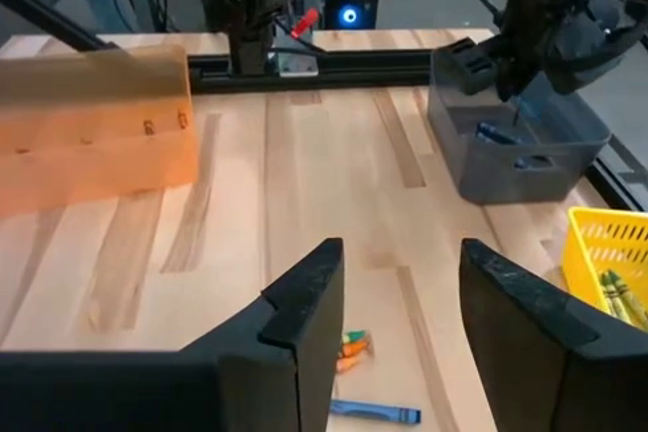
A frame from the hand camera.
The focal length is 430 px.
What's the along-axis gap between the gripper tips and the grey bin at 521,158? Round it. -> 11 in
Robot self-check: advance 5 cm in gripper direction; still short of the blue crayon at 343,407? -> Yes
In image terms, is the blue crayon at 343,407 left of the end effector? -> Yes
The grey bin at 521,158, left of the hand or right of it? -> Right
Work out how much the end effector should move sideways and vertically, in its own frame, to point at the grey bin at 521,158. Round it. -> 5 in right; 2 in down
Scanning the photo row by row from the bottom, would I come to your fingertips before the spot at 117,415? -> No
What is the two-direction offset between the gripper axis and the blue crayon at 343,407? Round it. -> 1 in left; 7 in down
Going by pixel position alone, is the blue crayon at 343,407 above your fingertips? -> No
